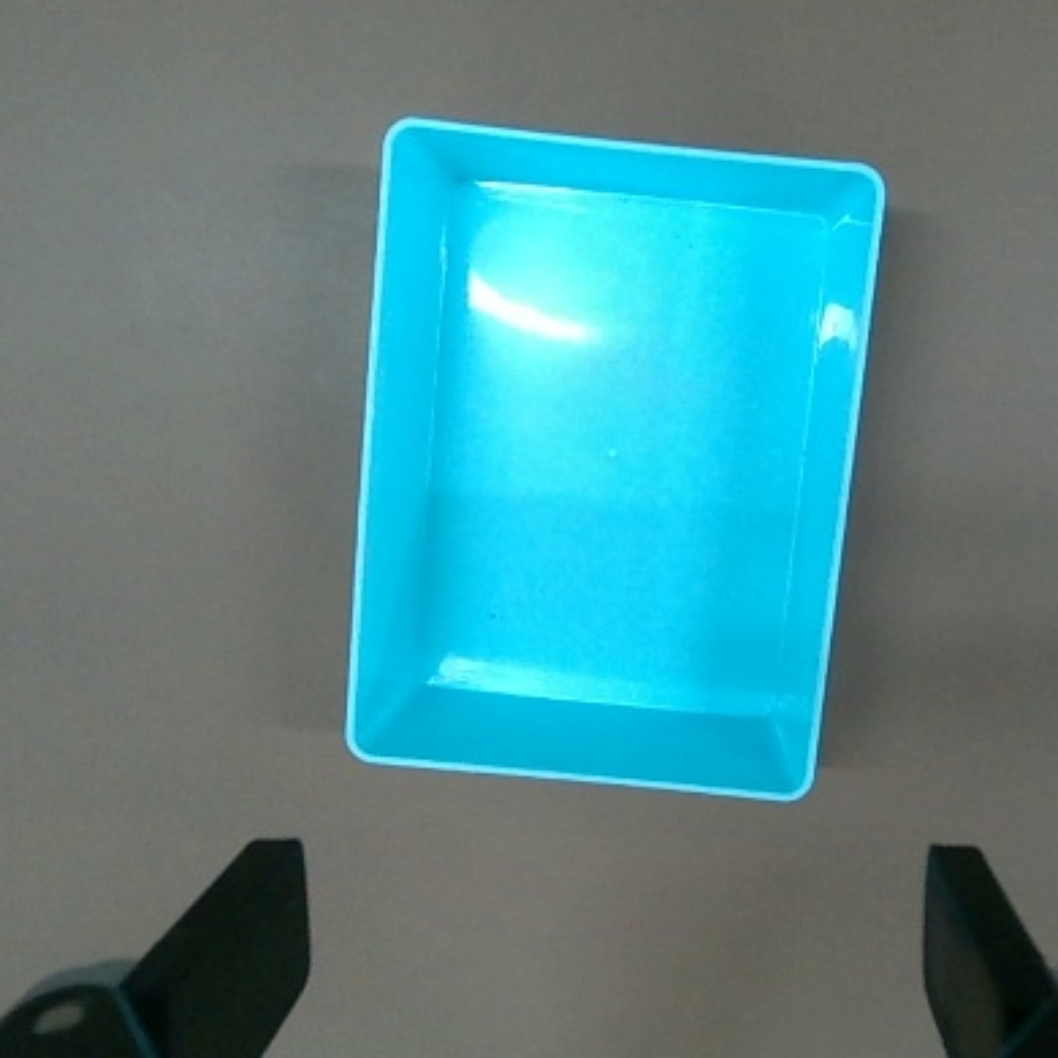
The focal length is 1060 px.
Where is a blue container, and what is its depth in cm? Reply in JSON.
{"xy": [622, 326], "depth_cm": 60.9}
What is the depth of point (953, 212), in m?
0.604
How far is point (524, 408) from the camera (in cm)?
61.4
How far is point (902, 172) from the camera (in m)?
0.601
